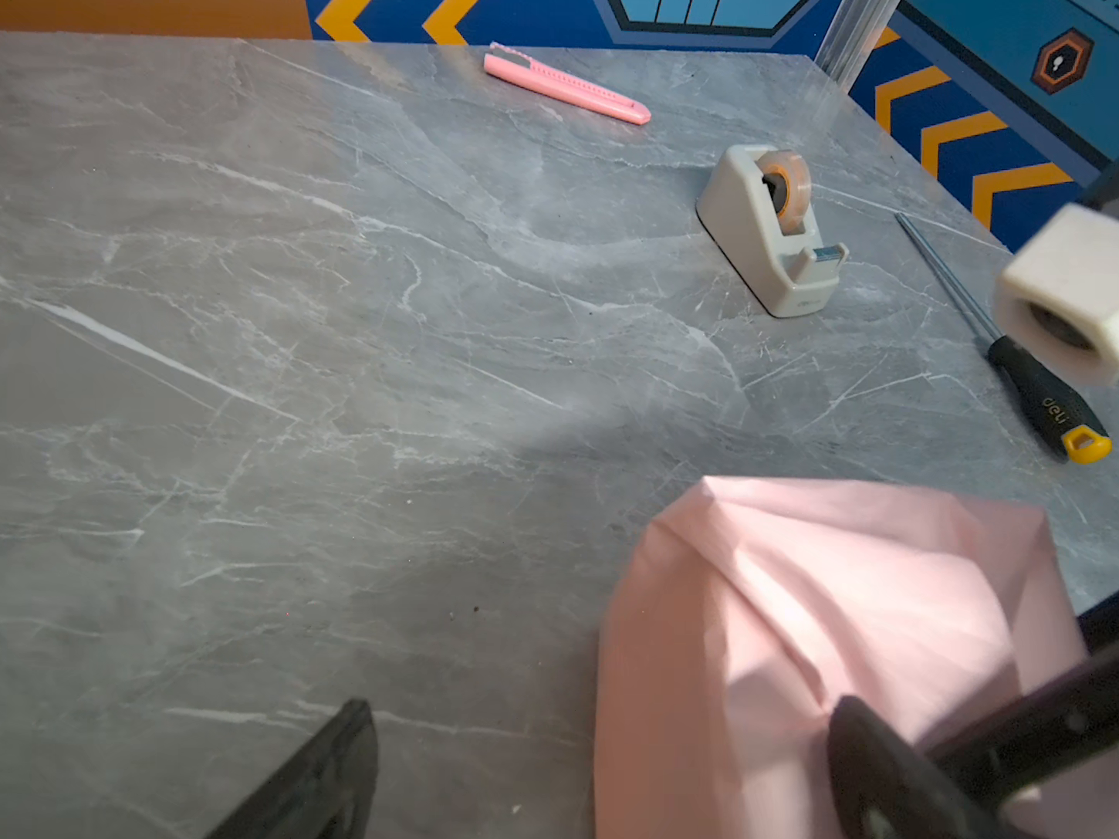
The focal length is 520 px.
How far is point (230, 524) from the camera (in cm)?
21.4
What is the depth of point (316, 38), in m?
0.417
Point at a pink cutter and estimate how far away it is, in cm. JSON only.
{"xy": [513, 66], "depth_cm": 42.5}
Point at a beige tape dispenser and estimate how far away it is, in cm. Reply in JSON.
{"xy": [755, 211], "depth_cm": 35.3}
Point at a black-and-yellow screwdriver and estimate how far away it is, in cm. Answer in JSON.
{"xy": [1059, 414], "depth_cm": 34.7}
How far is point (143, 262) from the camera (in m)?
0.267
